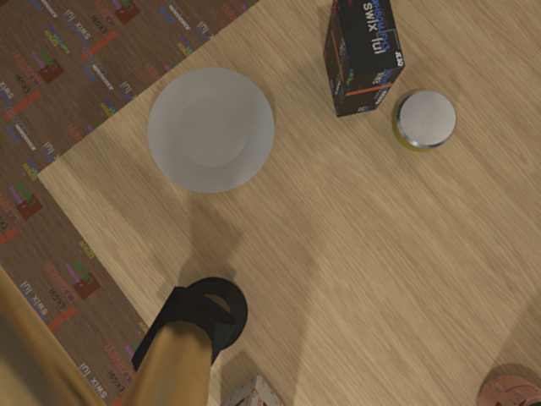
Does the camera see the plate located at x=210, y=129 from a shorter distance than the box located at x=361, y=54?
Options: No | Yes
No
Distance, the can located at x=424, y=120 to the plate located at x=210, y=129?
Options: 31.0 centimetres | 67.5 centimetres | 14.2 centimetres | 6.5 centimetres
31.0 centimetres
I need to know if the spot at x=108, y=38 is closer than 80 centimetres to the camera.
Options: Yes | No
No
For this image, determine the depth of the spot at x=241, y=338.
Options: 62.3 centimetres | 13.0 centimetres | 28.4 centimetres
62.3 centimetres
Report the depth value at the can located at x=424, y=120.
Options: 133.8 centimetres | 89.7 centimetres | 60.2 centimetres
60.2 centimetres
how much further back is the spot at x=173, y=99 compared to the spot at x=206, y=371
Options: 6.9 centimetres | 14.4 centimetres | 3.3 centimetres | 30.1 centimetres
30.1 centimetres
